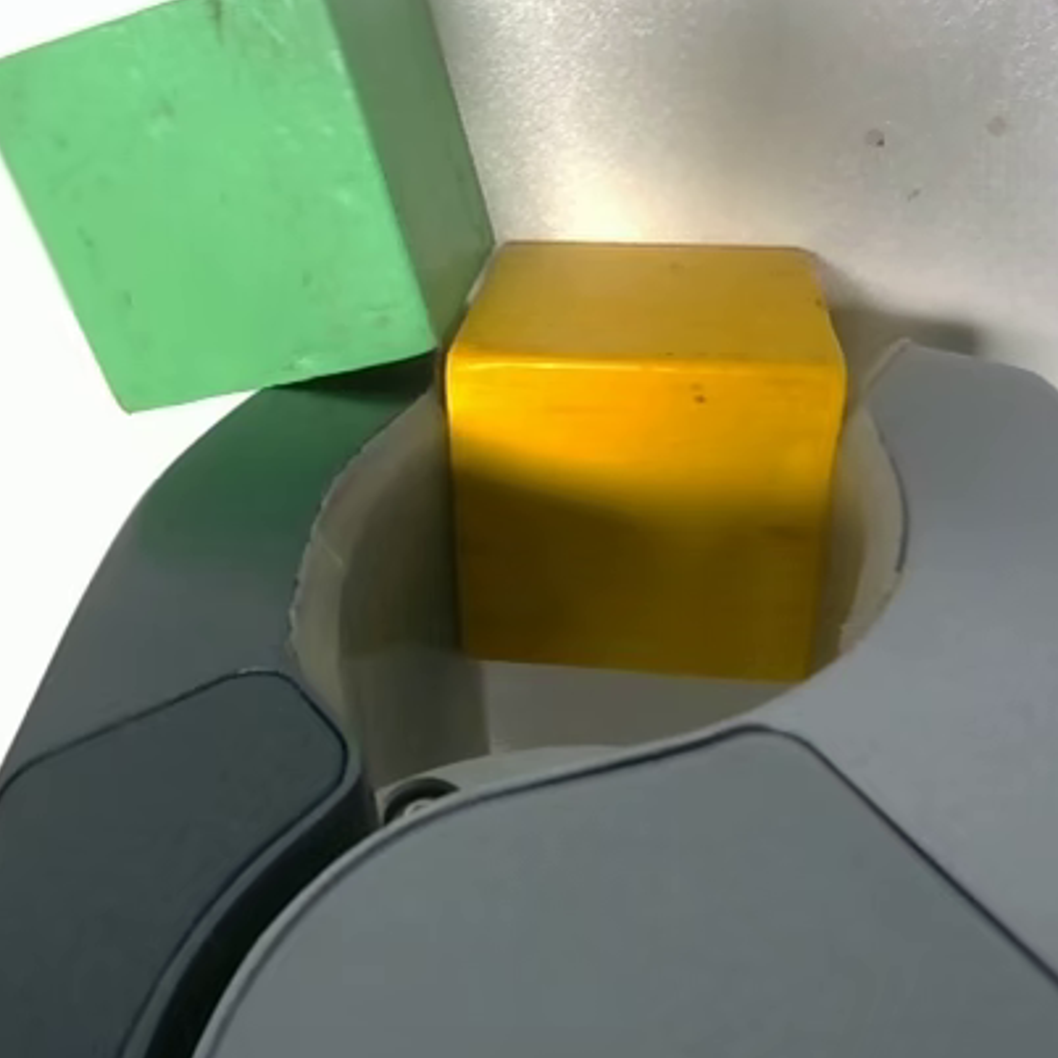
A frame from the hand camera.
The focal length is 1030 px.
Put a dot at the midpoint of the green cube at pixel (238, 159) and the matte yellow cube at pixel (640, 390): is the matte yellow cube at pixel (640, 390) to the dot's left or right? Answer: Right.
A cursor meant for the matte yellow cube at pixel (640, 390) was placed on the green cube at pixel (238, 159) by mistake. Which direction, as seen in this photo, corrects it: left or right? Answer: Right.
